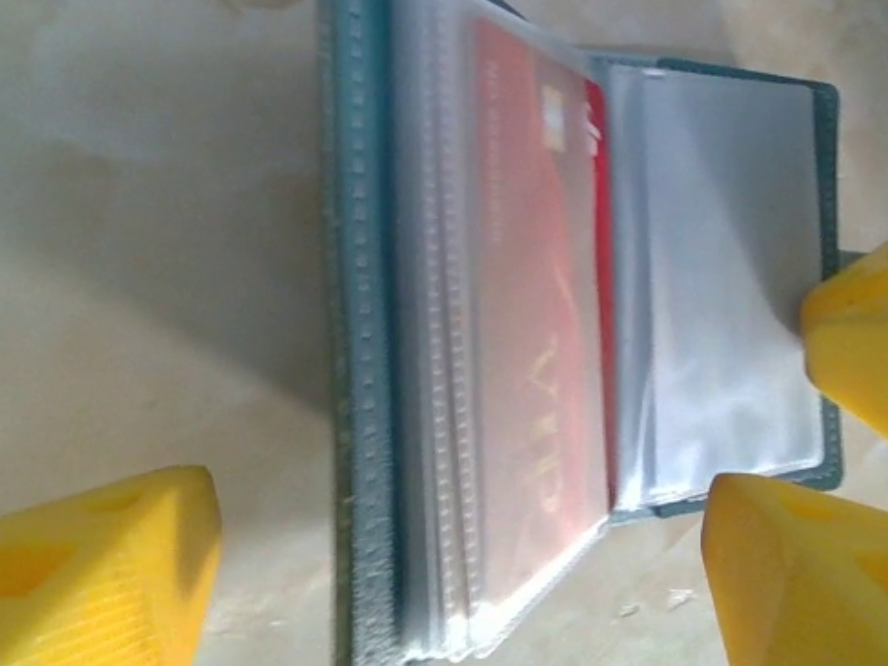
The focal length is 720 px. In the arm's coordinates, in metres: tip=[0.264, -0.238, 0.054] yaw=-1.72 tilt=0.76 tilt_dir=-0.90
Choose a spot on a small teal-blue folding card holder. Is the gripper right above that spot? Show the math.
Small teal-blue folding card holder: pixel (363, 350)
Where the gripper would land: (337, 451)
Offset right in the picture ≈ -0.015 m (as if seen from straight overhead; perspective puts the point's pixel right of the landing spot)
Offset up in the picture ≈ 0.021 m
Picture right, in the arm's axes = (cos(yaw), sin(yaw)) = (cos(-1.72), sin(-1.72)) = (-0.149, -0.989)
Picture up, in the arm's axes = (-sin(yaw), cos(yaw)) = (0.989, -0.149)
Move = offset right × picture right + offset up × picture up = -0.015 × (-0.149, -0.989) + 0.021 × (0.989, -0.149) = (0.023, 0.012) m
Goal = tip + move = (0.264, -0.238) + (0.023, 0.012) = (0.287, -0.226) m
Length of the move = √(0.023² + 0.012²) = 0.026 m
Lined up (within 0.02 m)? 0.026 ≥ 0.02, so no
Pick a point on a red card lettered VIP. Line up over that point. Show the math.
Red card lettered VIP: pixel (532, 332)
Where the gripper would land: (337, 451)
Offset right in the picture ≈ 0.018 m
Offset up in the picture ≈ 0.023 m
Picture right, in the arm's axes = (cos(yaw), sin(yaw)) = (cos(-1.72), sin(-1.72)) = (-0.149, -0.989)
Picture up, in the arm's axes = (-sin(yaw), cos(yaw)) = (0.989, -0.149)
Move = offset right × picture right + offset up × picture up = 0.018 × (-0.149, -0.989) + 0.023 × (0.989, -0.149) = (0.020, -0.021) m
Goal = tip + move = (0.264, -0.238) + (0.020, -0.021) = (0.284, -0.259) m
Length of the move = √(0.020² + (-0.021)²) = 0.029 m
Lined up before the move (within 0.02 m)? 0.029 ≥ 0.02, so no
